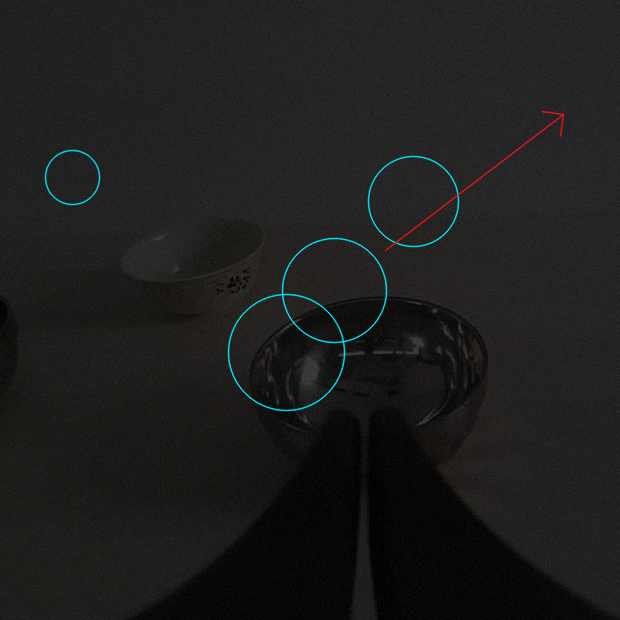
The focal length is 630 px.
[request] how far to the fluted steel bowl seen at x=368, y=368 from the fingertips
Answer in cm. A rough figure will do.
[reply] 28 cm.
